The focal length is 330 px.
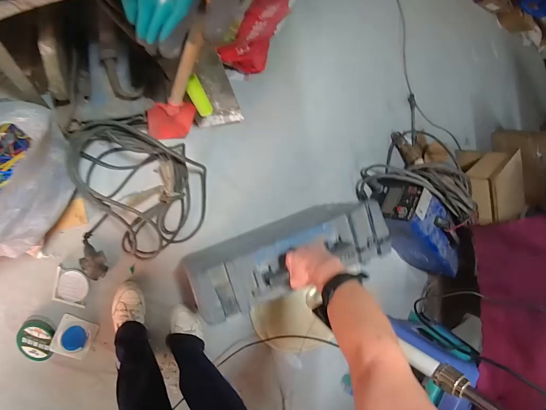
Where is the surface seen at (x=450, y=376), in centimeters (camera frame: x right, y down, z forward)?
(37.2, 31.2, 51.2)

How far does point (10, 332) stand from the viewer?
24.27 inches

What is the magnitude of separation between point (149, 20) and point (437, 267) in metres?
1.109

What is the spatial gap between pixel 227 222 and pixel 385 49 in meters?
0.957

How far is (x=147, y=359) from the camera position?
0.653m

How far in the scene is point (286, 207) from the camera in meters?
0.980

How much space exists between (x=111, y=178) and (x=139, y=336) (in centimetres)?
39.9

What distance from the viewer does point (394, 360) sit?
0.911 feet

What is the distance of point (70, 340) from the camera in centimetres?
66.5

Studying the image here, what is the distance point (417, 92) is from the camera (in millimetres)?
1248

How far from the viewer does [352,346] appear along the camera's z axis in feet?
1.088

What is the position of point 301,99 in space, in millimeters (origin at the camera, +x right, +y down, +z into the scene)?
(97, -326, 982)

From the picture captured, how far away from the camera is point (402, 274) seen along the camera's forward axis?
1.263m

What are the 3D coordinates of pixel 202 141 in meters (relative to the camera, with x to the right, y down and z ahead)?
(-0.181, -0.170, 0.843)

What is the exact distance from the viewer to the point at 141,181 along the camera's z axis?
0.774 m
